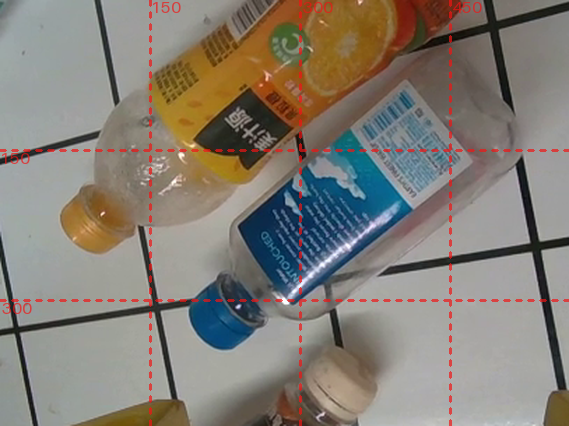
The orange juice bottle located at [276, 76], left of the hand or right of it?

Left.

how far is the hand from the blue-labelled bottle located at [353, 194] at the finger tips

About 12.2 centimeters.

